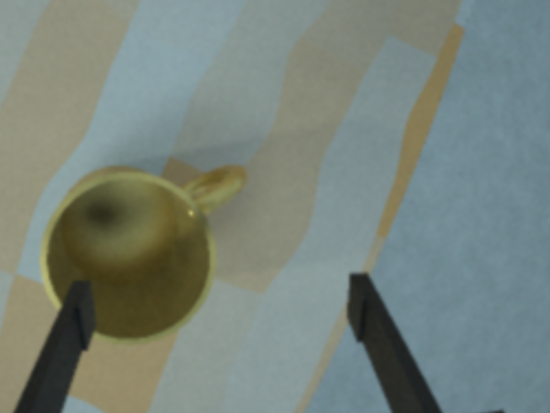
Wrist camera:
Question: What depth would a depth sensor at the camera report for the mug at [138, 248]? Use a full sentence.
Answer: From the lens, the mug at [138, 248] is about 34.6 cm away.

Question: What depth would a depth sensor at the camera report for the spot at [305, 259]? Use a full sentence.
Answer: From the lens, the spot at [305, 259] is about 38.7 cm away.

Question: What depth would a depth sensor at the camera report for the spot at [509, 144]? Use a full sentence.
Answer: From the lens, the spot at [509, 144] is about 137.4 cm away.

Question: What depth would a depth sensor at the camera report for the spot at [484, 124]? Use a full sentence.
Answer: From the lens, the spot at [484, 124] is about 134.2 cm away.

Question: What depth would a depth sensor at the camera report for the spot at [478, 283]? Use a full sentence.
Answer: From the lens, the spot at [478, 283] is about 138.2 cm away.

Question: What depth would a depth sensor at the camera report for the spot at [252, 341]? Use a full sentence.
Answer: From the lens, the spot at [252, 341] is about 38.1 cm away.

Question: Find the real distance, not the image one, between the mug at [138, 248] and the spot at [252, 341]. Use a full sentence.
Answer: The mug at [138, 248] and the spot at [252, 341] sit about 10.4 cm from each other.

